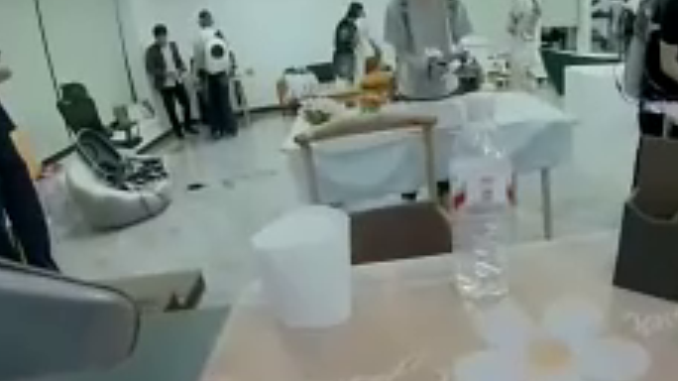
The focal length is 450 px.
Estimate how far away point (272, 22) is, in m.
4.920
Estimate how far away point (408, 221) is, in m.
1.266
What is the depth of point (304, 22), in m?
4.941
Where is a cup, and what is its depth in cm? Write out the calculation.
Location: (301, 257)
Opposite edges: (257, 266), (349, 266)
Size in pixels = 349 − 257 = 92 px
Physical size ≈ 9.6 cm
Distance from the camera = focal length × physical size ÷ size in pixels = 450 × 9.6 ÷ 92 = 47.0 cm
